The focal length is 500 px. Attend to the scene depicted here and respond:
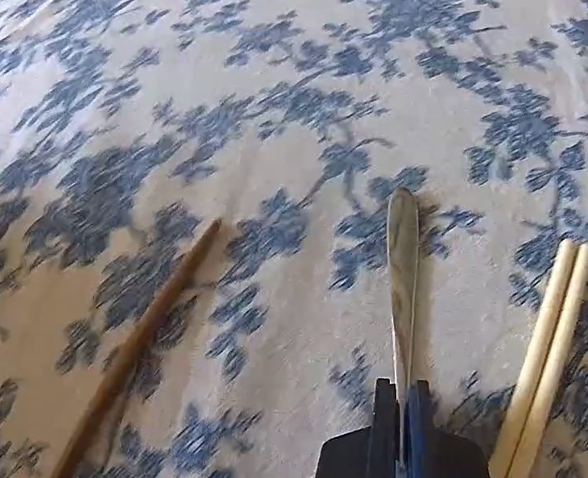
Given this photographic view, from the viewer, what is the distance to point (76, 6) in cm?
33.0

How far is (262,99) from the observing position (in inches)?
8.44

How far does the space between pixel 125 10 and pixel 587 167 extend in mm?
300

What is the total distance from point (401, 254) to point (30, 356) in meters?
0.131

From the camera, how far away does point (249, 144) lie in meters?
0.196

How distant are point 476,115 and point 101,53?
214 millimetres

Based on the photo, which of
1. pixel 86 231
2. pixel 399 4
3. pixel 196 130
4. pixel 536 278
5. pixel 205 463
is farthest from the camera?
pixel 399 4

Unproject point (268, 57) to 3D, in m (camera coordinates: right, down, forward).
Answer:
(-0.015, -0.089, 0.235)

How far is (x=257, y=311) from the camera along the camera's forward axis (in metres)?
0.149

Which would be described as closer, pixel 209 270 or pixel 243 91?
pixel 209 270

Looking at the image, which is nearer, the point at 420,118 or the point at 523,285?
the point at 523,285

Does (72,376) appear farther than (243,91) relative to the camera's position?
No

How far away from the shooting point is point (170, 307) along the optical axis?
0.155m

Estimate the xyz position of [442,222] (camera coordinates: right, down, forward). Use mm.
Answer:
(49, -6, 161)

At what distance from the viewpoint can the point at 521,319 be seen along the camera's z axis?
5.32 inches

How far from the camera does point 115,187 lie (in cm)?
19.3

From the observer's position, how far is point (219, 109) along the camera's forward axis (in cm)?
21.5

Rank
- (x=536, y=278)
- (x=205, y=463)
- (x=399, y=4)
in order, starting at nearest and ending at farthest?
1. (x=205, y=463)
2. (x=536, y=278)
3. (x=399, y=4)

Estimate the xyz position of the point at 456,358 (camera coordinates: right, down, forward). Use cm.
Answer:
(4.5, 3.4, 13.1)

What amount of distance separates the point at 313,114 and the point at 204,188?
5.6 centimetres

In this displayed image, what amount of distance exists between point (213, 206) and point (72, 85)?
144 millimetres

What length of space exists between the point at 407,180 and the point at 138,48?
0.597ft

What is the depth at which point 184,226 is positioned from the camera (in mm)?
175
